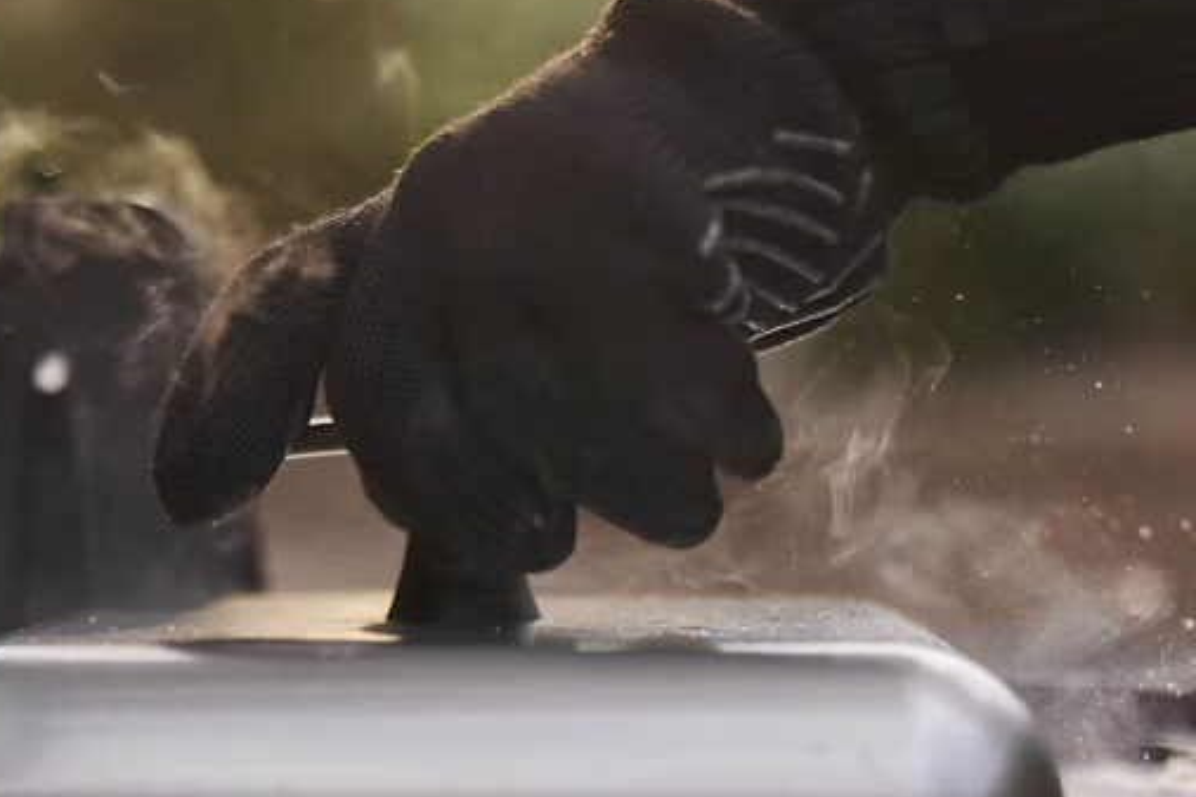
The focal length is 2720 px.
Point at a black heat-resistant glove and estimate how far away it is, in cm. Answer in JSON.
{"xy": [554, 296], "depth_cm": 59.2}
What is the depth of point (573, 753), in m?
0.547
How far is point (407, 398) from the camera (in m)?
0.605
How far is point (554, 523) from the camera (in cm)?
61.4
